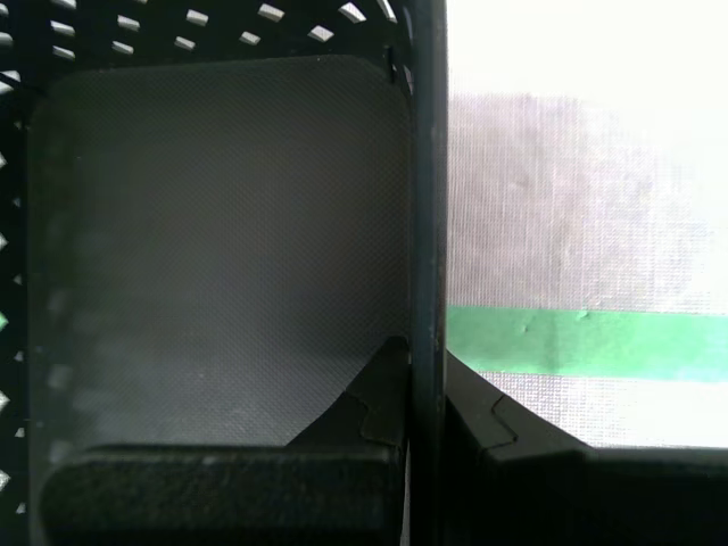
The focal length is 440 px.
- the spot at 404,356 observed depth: 91 millimetres
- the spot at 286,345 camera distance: 138 millimetres
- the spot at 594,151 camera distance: 125 millimetres
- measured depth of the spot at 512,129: 128 millimetres
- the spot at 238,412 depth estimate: 142 millimetres
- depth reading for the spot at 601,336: 125 millimetres
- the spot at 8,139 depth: 145 millimetres
